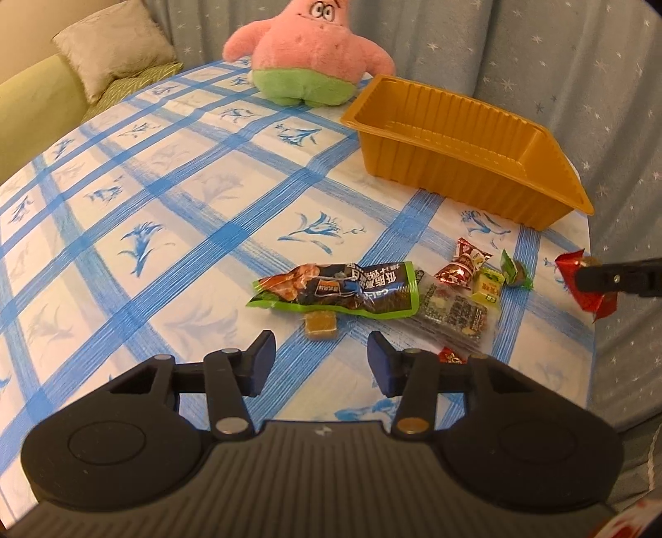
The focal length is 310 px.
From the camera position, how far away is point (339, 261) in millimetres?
250

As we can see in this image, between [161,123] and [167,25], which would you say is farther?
[167,25]

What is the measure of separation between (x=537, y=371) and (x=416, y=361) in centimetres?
17.7

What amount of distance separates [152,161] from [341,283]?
0.295 meters

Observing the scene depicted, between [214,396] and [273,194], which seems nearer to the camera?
[214,396]

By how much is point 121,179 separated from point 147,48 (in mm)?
1035

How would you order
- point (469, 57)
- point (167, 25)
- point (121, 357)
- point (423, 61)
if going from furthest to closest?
point (167, 25), point (423, 61), point (469, 57), point (121, 357)

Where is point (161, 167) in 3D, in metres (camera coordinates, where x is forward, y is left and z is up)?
(0.321, 0.192, 0.113)

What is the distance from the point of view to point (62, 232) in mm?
250

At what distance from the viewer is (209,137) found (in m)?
0.362

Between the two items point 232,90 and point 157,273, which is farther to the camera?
point 232,90

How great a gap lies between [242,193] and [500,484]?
0.988 ft

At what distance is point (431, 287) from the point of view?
8.35 inches

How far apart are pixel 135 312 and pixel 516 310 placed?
313 millimetres

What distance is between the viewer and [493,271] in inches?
9.43

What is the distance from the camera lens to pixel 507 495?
35 millimetres

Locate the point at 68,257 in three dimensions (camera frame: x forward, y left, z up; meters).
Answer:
(0.231, 0.255, 0.005)

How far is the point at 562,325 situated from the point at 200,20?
1.301 m

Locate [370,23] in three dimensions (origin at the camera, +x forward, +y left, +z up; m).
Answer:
(0.599, -0.121, 0.601)

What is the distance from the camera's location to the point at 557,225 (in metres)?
0.296

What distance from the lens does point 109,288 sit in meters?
0.216

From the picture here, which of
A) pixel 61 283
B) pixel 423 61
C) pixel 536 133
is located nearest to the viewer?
pixel 61 283

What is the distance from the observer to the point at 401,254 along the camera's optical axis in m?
0.257
